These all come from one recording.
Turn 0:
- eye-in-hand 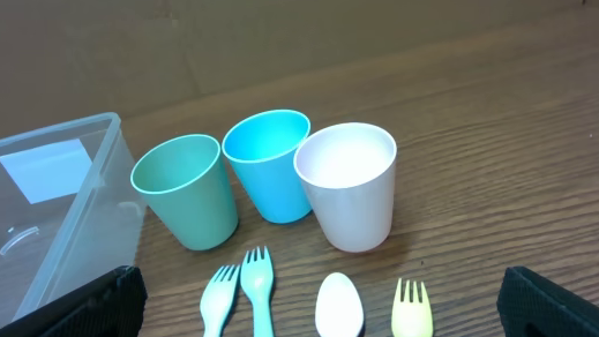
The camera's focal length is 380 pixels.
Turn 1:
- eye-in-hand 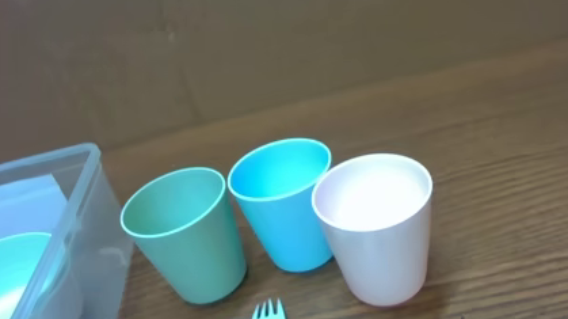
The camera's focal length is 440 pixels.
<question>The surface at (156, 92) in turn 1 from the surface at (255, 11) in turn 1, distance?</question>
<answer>17.0 cm.</answer>
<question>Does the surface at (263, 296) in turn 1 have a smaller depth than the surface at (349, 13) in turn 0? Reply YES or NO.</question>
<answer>YES.</answer>
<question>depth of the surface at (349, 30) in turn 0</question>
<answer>58.2 cm.</answer>
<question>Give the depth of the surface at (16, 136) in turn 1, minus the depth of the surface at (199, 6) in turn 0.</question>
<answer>9.5 cm.</answer>
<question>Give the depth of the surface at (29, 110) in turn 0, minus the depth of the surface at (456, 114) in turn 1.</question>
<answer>10.6 cm.</answer>
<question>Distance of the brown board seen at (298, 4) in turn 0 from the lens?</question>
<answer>54.9 cm.</answer>
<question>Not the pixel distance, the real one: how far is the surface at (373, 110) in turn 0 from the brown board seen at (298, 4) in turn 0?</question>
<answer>21.1 cm.</answer>
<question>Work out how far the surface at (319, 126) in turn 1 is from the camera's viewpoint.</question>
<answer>54.5 cm.</answer>
